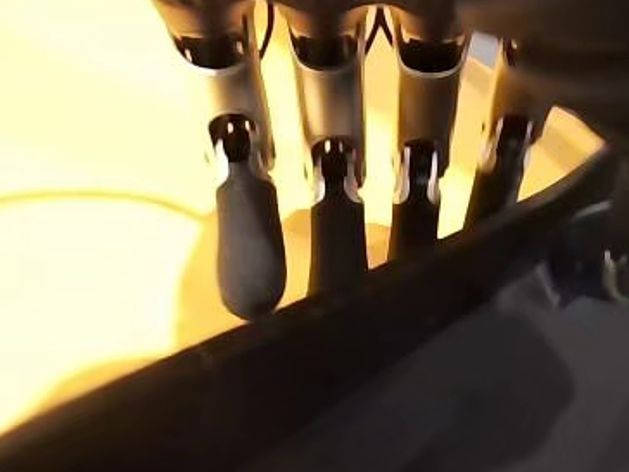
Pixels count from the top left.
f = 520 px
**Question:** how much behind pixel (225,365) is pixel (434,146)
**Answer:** approximately 1.5 inches

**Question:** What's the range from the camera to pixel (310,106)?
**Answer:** approximately 4.0 inches

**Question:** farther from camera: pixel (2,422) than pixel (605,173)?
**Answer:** nope

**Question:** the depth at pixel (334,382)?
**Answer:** approximately 3.4 inches

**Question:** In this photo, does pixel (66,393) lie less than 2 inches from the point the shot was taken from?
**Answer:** nope

